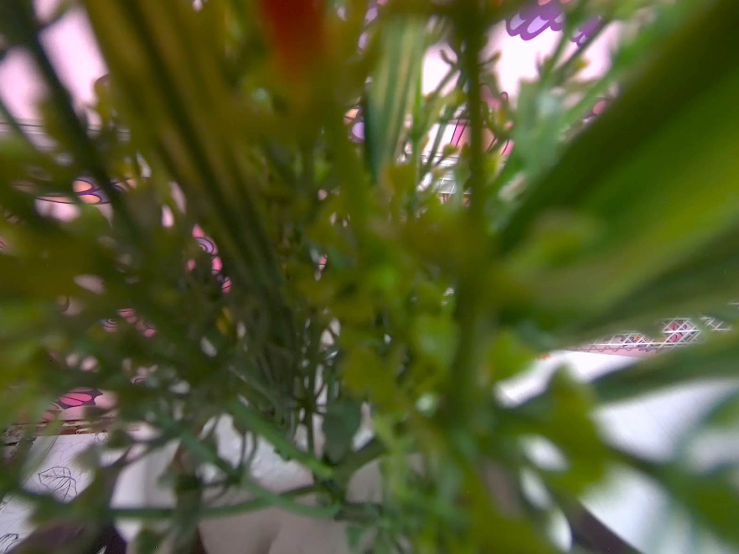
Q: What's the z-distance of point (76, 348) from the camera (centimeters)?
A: 5.7 cm
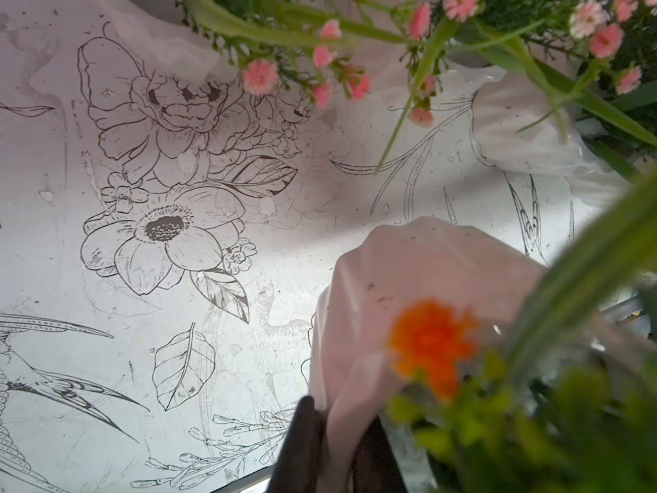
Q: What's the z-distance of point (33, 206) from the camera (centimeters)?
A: 21.1 cm
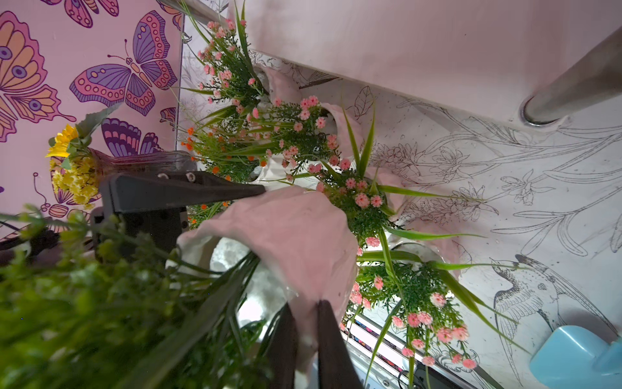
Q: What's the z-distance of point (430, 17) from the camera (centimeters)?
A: 24.1 cm
